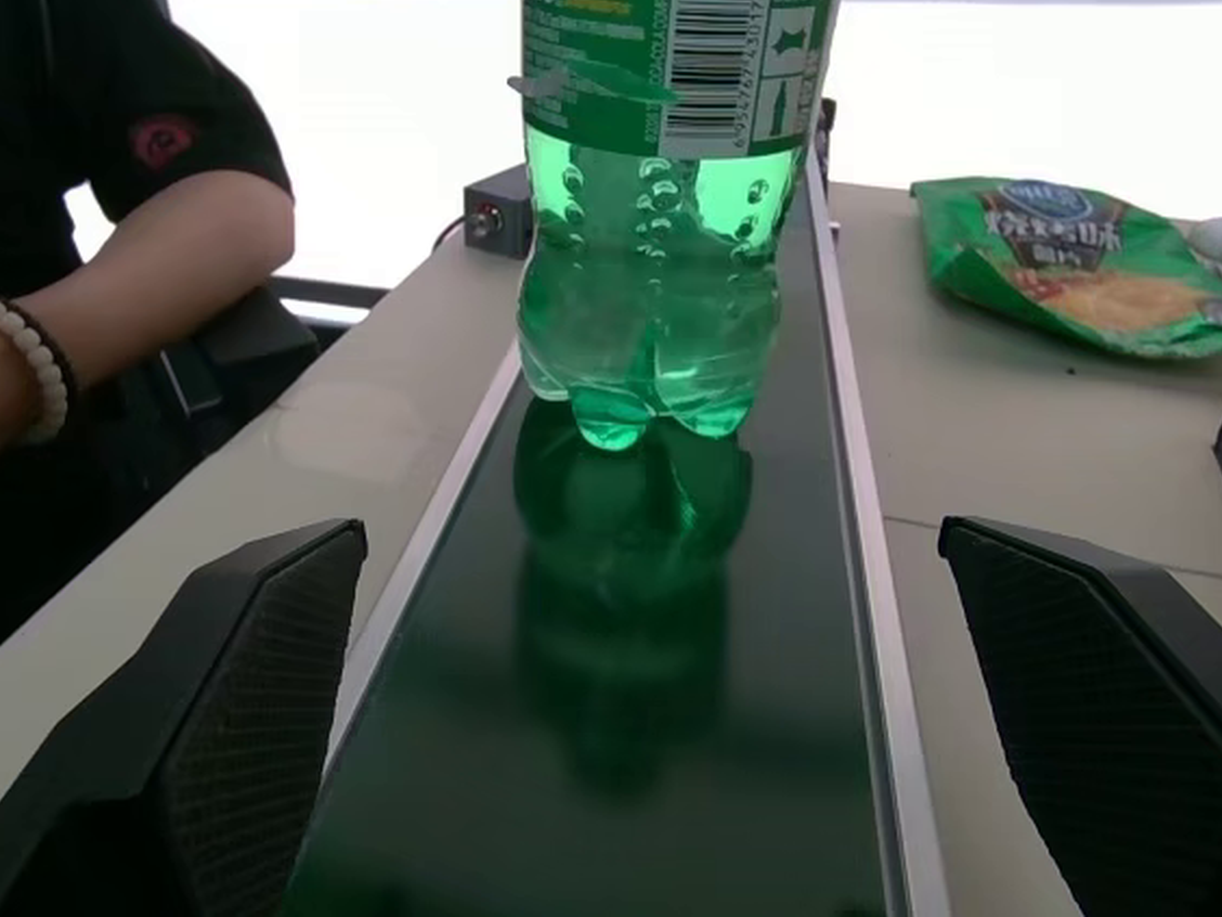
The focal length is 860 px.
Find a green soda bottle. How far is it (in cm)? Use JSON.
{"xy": [674, 53], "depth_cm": 16.3}
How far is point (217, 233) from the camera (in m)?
0.516
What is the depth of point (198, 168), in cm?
54.4
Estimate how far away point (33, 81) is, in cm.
50.2
